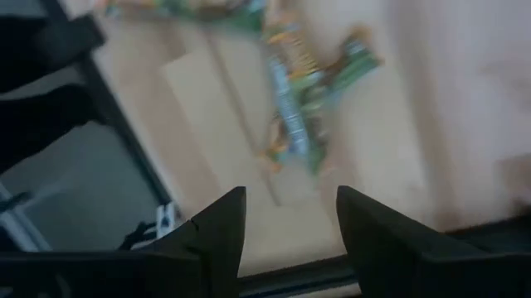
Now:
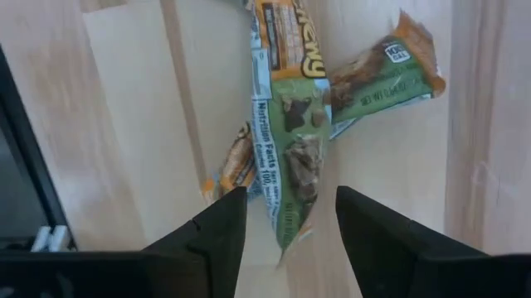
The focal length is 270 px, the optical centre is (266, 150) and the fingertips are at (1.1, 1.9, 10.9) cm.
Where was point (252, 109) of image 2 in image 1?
[279, 99]
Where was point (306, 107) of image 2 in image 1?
[309, 90]
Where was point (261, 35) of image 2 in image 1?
[277, 59]
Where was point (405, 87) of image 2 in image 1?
[361, 67]
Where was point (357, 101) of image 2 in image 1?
[337, 80]
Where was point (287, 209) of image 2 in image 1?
[312, 150]
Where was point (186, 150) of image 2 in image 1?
[240, 134]
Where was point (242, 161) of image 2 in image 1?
[279, 129]
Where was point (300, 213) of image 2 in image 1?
[320, 151]
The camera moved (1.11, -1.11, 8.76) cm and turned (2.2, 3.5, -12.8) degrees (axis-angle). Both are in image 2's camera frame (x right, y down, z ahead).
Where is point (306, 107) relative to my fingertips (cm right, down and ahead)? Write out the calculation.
Same point in image 1: (309, 90)
Lens distortion: small
Corrected for the turn = (309, 90) rotated by (-2.2, -3.5, 12.8) degrees = (303, 110)
Disparity in x = 303 - 306 = -3 px, too small to triangulate
Estimated depth ≈ 10.5 cm
Right of the camera = (x - centre x) × depth / focal length = (306 - 266) × 10.5 / 270 = 1.6 cm
Down from the camera = (y - centre y) × depth / focal length = (107 - 150) × 10.5 / 270 = -1.7 cm
Offset = (right, down, depth) - fingertips = (1.6, -1.7, 10.5) - (1.1, 1.9, 10.9) = (0.5, -3.6, -0.4) cm
Between the fingers? no
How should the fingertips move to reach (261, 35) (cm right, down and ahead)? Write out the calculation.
Same point in image 1: (277, 59)
Lens distortion: small
Corrected for the turn = (277, 59) rotated by (-2.2, -3.5, 12.8) degrees = (279, 73)
Disparity in y = 73 - 35 = 38 px
Pixels from centre = 73 - 150 = -77 px
Depth = (focal length × move down - pixels from centre × move ahead) / disparity = (270 × (-1.11) - (-77) × 8.76) / 38 = (-299.7 - (-674.52)) / 38 = 374.82 / 38 = 9.9 cm
Right of the camera = (x - centre x) × depth / focal length = (261 - 266) × 9.9 / 270 = -0.2 cm
Down from the camera = (y - centre y) × depth / focal length = (35 - 150) × 9.9 / 270 = -4.2 cm
Offset = (right, down, depth) - fingertips = (-0.2, -4.2, 9.9) - (1.1, 1.9, 10.9) = (-1.3, -6.1, -1.0) cm
Between the fingers? no
